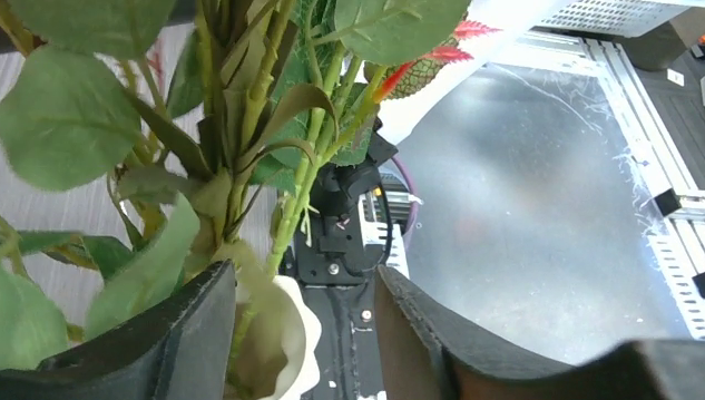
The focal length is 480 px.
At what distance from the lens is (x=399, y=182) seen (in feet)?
1.84

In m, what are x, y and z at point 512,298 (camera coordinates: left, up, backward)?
(-0.170, -0.105, -0.529)

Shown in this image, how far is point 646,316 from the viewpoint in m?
0.57

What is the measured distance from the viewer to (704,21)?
89.13 inches

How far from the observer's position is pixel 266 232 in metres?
0.48

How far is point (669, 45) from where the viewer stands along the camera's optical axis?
2.36 m

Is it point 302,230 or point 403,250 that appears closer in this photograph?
point 302,230

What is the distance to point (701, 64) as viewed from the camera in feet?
8.61

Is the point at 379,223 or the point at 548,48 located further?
the point at 548,48

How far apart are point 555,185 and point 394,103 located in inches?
13.78

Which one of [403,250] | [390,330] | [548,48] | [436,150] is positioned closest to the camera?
[390,330]

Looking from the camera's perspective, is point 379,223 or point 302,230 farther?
point 379,223

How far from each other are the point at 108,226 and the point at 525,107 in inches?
22.26

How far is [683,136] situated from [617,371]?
2650mm

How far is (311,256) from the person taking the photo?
471 mm

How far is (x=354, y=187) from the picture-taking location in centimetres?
43.2

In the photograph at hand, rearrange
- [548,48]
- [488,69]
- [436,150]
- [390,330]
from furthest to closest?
[548,48] > [488,69] > [436,150] > [390,330]

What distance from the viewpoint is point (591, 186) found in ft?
2.16

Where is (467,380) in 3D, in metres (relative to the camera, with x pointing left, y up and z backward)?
(-0.015, -0.024, -0.063)

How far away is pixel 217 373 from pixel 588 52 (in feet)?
2.85

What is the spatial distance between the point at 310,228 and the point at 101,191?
0.683 ft

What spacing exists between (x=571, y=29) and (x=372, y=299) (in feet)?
2.08

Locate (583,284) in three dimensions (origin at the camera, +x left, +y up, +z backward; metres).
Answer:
(-0.260, -0.097, -0.567)
